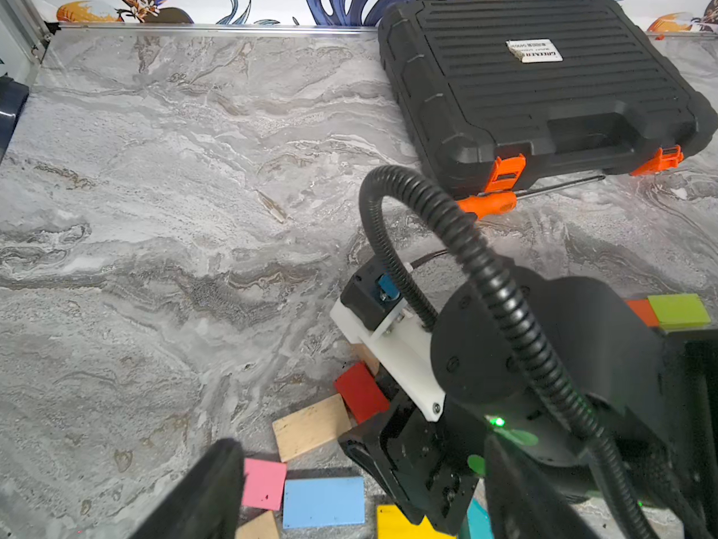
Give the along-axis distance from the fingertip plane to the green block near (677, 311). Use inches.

10.3

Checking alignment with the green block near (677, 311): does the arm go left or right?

right

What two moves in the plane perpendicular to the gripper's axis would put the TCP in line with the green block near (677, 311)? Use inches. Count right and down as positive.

12.7, 5.9

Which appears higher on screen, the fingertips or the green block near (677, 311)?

the green block near (677, 311)

